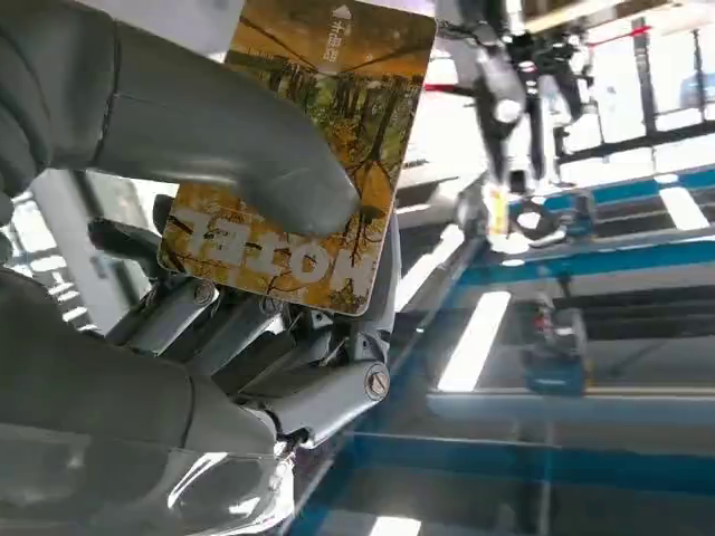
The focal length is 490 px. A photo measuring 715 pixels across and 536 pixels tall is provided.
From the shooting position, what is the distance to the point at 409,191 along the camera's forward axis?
7.867 m

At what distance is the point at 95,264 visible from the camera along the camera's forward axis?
3583 mm

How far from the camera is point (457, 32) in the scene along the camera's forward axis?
1835mm

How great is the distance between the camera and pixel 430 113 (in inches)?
282.67
